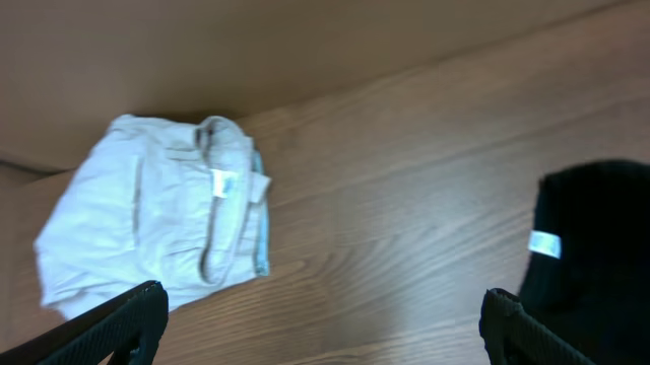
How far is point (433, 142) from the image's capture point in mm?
489

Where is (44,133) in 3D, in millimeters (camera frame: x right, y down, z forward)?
(-398, -71, 461)

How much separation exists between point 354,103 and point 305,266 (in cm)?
26.4

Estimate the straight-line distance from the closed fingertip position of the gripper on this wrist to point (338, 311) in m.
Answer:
0.368

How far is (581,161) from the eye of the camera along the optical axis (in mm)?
447

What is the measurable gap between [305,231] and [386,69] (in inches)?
11.12

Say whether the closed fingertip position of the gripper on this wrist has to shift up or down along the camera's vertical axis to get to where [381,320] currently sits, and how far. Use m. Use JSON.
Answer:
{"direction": "down", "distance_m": 0.144}

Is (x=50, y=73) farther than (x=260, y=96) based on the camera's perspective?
No

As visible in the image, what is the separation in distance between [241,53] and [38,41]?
20.0 centimetres

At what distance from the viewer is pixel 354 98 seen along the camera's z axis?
0.532m

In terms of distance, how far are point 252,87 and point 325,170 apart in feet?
0.534

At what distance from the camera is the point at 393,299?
1.413 ft

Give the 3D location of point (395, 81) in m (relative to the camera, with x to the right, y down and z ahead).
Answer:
(0.112, -0.164, 0.530)

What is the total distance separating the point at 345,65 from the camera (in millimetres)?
485

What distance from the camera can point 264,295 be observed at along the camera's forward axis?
45.8cm

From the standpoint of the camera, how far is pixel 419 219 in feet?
1.500

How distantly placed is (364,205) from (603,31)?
456 millimetres

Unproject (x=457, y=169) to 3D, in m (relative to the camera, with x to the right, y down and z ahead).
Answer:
(0.188, -0.020, 0.470)

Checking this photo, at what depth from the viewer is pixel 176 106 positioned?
48.0 centimetres

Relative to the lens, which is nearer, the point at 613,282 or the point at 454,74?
the point at 613,282

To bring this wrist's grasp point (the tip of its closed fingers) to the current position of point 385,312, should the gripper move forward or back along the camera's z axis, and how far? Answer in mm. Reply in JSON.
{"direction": "forward", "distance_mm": 332}

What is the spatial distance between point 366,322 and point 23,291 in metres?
0.537

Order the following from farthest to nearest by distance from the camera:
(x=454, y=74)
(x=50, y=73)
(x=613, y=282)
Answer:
(x=454, y=74), (x=613, y=282), (x=50, y=73)

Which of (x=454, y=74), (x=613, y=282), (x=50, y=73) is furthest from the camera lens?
(x=454, y=74)

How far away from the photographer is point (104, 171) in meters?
0.446

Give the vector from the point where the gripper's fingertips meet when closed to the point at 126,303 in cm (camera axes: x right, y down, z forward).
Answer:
(-4.6, -0.5, -1.8)

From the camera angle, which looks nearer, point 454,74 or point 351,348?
point 351,348
